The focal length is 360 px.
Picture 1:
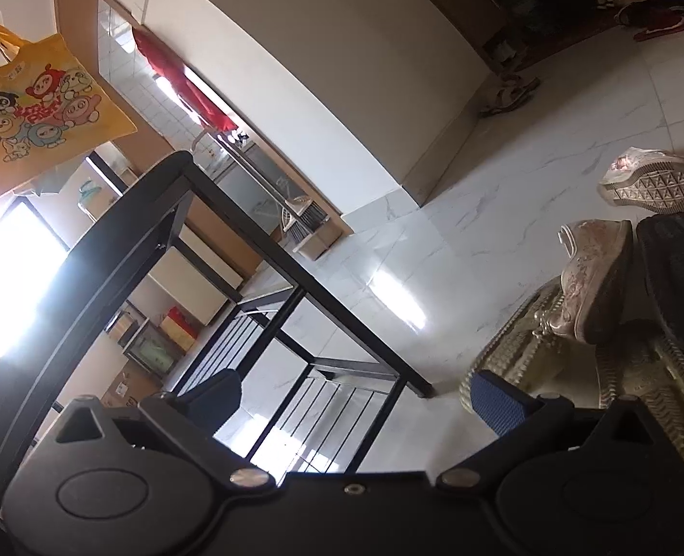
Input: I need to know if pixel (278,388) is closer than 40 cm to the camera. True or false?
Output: false
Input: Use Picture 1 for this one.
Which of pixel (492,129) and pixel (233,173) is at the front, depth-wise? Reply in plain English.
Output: The closer one is pixel (492,129).
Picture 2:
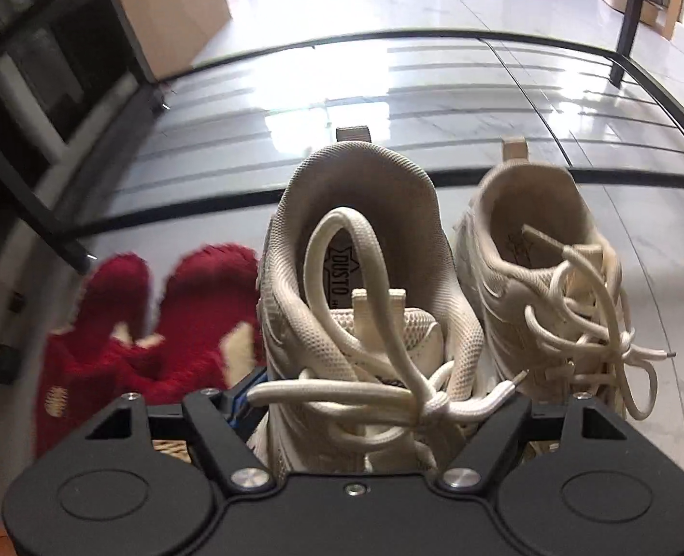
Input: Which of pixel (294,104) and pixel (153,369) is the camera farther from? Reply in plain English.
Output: Pixel (294,104) is deeper.
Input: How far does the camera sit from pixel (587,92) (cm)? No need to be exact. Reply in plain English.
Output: I'd estimate 37 cm.
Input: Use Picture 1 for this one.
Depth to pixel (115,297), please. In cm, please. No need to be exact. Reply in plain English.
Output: About 52 cm.
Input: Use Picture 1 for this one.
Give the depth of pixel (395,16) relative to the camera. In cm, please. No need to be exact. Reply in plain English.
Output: It's 118 cm away.
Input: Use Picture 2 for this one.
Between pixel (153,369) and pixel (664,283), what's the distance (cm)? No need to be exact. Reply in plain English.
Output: My estimate is 42 cm.
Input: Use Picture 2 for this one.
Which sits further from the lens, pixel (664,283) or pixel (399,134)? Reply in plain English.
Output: Pixel (399,134) is deeper.
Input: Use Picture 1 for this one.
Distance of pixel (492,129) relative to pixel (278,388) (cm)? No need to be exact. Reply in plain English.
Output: Estimated: 110 cm.
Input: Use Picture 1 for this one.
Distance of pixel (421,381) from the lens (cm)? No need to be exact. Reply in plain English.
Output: About 50 cm.
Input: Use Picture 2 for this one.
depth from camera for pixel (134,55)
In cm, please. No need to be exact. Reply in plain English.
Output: Approximately 43 cm.
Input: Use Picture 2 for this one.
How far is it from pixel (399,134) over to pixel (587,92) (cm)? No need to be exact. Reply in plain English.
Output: Close to 30 cm.
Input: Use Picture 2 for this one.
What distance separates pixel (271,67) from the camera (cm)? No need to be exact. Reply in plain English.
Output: It's 48 cm away.
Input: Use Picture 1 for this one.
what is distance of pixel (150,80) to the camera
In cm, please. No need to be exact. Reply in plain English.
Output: Somewhere near 249 cm.
